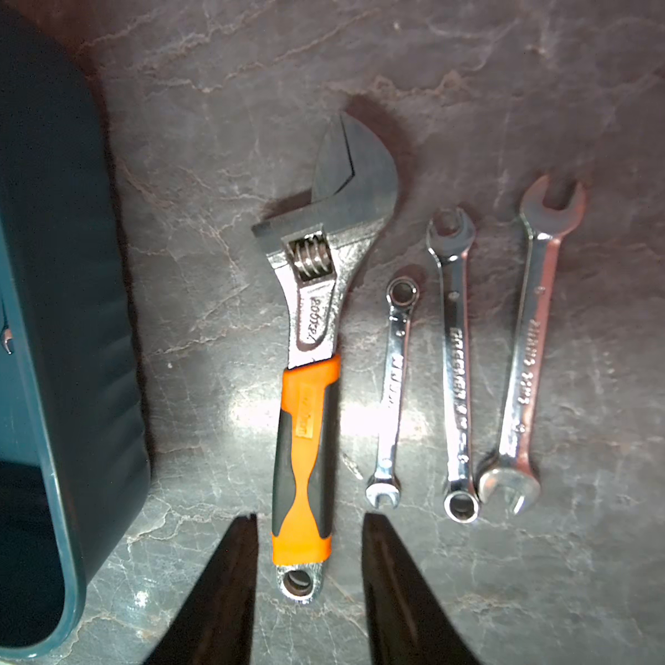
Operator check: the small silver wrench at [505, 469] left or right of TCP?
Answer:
right
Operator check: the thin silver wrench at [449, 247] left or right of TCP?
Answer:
right
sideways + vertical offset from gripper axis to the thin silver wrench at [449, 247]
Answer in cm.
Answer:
right 5.3 centimeters, up 5.1 centimeters
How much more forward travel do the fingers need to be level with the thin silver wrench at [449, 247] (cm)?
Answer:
around 7.5 centimeters
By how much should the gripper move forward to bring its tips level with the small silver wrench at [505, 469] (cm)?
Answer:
around 4.9 centimeters
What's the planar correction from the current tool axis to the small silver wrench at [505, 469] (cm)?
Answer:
right 8.0 centimeters, down 2.7 centimeters
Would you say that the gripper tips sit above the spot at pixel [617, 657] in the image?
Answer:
yes
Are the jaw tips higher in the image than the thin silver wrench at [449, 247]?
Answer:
no
